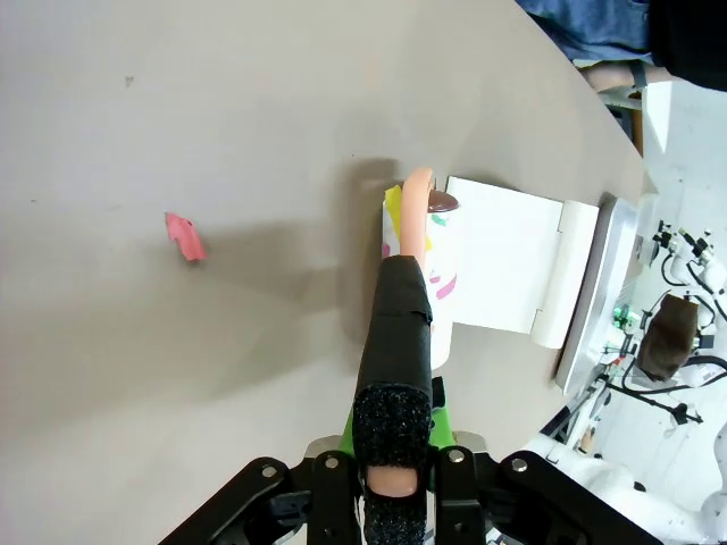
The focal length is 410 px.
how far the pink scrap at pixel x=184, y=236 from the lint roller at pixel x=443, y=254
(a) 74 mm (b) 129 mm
b
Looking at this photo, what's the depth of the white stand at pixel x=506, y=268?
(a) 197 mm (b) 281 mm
b
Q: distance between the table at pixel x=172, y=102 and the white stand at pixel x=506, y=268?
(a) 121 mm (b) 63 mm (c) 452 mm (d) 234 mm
d
